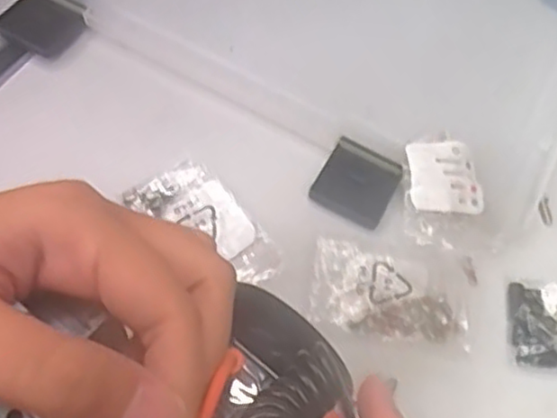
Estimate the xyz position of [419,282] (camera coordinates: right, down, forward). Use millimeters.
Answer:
(67, 35, 317)

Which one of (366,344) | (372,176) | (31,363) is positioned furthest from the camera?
(372,176)

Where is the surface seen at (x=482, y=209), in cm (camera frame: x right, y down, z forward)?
(10.1, 0.0, 33.4)

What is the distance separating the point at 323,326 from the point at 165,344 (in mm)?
136

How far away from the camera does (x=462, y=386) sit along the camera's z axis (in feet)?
0.98

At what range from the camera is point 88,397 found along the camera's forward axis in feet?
0.47

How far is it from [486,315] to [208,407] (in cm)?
17.8

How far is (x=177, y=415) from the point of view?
15.5 centimetres

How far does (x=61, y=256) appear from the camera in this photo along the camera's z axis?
0.557 feet

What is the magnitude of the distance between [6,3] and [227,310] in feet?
0.86

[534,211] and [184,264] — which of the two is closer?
[184,264]

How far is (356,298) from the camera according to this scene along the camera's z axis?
302 millimetres

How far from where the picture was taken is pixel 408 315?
310 mm

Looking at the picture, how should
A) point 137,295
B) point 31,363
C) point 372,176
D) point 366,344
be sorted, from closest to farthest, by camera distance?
1. point 31,363
2. point 137,295
3. point 366,344
4. point 372,176

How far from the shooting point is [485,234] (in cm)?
33.1

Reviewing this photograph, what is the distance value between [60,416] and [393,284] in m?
0.19

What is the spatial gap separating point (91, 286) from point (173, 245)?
0.03 m

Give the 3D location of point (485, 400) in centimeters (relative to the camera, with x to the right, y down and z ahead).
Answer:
(9.1, 8.4, 29.6)

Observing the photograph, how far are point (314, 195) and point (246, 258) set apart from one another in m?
0.05

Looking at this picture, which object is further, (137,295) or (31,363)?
(137,295)

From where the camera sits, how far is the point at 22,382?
14.0cm

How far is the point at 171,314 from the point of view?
175 mm

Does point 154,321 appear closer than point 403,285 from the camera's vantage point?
Yes
